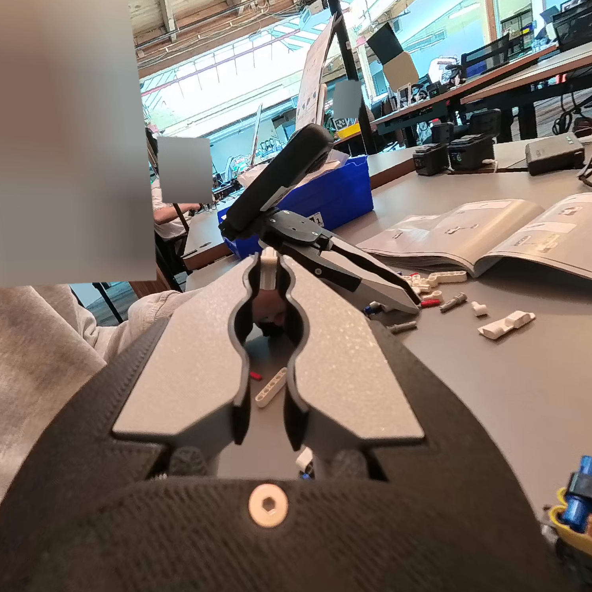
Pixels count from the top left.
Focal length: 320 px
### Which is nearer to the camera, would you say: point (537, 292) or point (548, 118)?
Point (537, 292).

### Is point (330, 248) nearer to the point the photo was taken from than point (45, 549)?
Nope.

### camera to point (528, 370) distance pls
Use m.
0.207 m.

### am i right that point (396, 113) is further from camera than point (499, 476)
Yep.

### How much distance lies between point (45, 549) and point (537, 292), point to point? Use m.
0.317 m.

